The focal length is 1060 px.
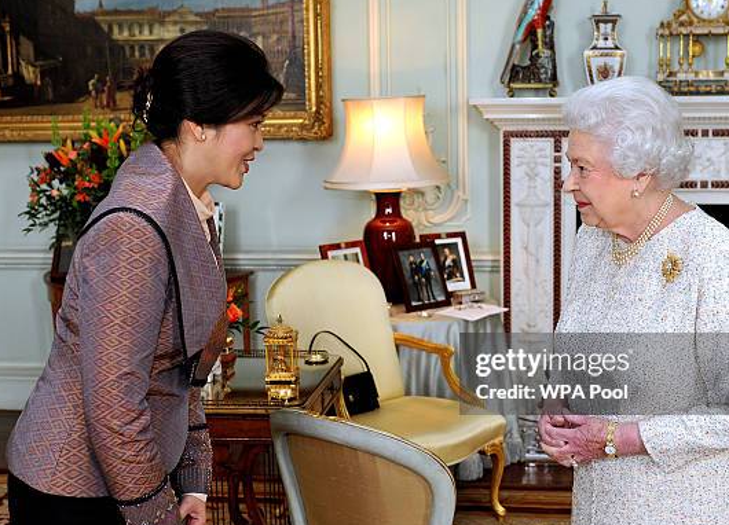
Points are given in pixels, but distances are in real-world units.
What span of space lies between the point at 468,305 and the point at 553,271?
0.55m

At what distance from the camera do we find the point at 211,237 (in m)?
1.87

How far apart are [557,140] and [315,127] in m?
1.23

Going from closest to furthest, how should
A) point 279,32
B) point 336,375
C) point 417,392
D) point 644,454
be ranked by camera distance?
point 644,454, point 336,375, point 417,392, point 279,32

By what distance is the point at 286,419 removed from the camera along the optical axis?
2221 millimetres

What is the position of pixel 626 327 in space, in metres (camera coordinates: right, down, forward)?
(0.52, 0.13, 2.09)

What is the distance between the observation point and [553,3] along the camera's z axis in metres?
5.12

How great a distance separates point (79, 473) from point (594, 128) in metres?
1.16

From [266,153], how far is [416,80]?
86 centimetres

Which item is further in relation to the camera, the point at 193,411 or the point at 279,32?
the point at 279,32

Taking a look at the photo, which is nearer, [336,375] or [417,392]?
[336,375]

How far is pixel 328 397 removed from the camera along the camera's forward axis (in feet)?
10.9

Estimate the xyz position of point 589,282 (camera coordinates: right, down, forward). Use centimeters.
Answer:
(48, 4, 223)

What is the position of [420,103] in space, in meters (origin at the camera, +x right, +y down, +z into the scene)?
(0.25, -0.72, 4.80)

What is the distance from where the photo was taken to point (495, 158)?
5299 mm

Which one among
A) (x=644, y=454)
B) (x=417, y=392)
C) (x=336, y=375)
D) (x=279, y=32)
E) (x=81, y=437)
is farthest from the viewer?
(x=279, y=32)

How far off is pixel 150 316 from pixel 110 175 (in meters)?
3.19

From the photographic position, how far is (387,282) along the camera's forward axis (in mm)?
4822

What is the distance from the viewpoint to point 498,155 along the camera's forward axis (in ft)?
17.3

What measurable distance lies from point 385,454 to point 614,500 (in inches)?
18.1

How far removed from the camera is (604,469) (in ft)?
6.83

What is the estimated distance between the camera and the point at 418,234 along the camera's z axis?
5392 mm

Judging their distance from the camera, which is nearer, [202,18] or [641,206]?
[641,206]
